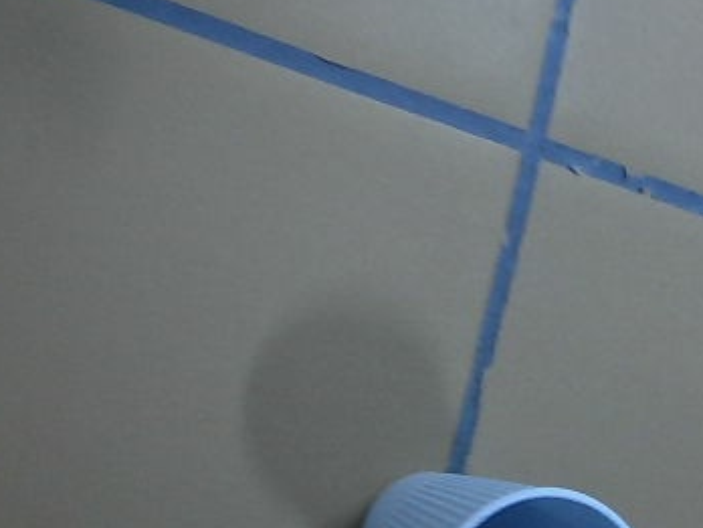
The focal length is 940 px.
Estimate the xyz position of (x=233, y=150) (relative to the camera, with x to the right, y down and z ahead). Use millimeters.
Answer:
(-47, -45, 378)

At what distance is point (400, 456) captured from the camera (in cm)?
39.4

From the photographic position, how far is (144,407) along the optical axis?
0.366m

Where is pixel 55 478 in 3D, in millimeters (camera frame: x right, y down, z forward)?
(-110, 80, 356)

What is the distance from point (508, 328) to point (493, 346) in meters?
0.010

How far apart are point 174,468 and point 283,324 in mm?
69

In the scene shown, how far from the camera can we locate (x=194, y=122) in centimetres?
37.4

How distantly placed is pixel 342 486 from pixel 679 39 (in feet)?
0.849

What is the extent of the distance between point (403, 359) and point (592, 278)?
3.83 inches

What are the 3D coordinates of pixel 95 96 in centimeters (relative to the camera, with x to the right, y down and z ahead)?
(-9.8, -6.4, 36.3)

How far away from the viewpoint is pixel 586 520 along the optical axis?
12.35 inches

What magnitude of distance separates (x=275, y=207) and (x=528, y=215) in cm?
11.3

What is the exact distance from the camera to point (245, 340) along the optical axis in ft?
1.237

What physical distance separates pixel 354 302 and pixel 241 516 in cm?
9.6

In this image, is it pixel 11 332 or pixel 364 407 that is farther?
pixel 364 407

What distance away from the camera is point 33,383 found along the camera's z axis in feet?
1.164

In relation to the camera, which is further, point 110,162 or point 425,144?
point 425,144

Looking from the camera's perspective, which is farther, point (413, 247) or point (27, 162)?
point (413, 247)

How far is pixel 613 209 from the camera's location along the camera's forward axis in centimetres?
42.5

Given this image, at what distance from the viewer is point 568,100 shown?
42.1cm

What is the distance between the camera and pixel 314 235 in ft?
1.267
